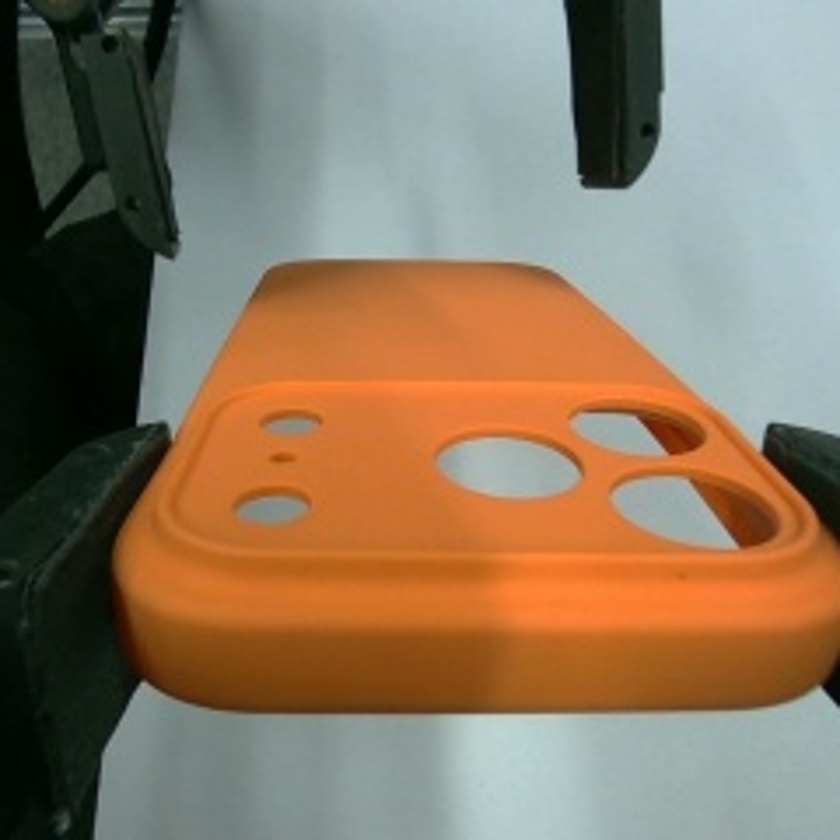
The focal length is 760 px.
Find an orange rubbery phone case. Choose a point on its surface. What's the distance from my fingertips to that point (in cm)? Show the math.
Where the fingertips would meet: pixel (457, 463), depth ~ 11.2 cm
Orange rubbery phone case: pixel (344, 586), depth ~ 6.5 cm
Ahead = object depth - fingertip depth = 6.5 - 11.2 = -4.7 cm
Right of the fingertips ~ -1.3 cm
Down from the fingertips ~ 0.8 cm
Total distance = sqrt(ahead**2 + right**2 + down**2) = sqrt((-4.7)**2 + (-1.3)**2 + 0.8**2) = 4.9 cm
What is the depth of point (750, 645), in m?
0.067
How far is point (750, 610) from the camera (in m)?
0.067
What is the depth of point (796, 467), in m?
0.085
